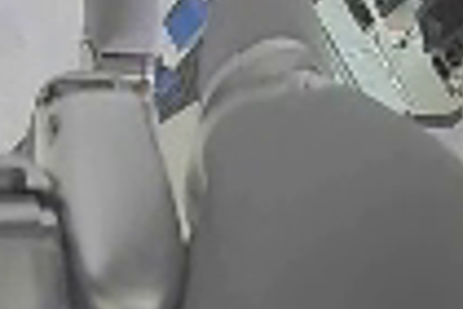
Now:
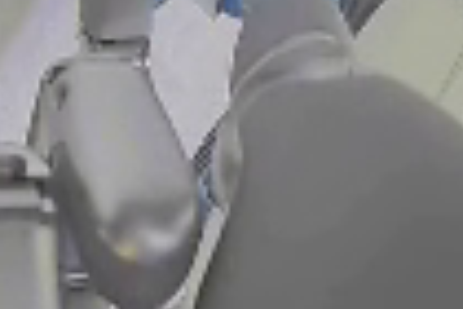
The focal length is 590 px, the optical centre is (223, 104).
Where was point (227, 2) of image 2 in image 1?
out of view
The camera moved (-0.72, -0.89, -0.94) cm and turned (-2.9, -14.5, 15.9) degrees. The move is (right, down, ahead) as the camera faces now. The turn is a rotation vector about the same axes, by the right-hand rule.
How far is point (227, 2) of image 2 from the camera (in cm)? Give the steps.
In image 1: out of view, so can't triangulate
Depth by eye ≈ 17.0 cm
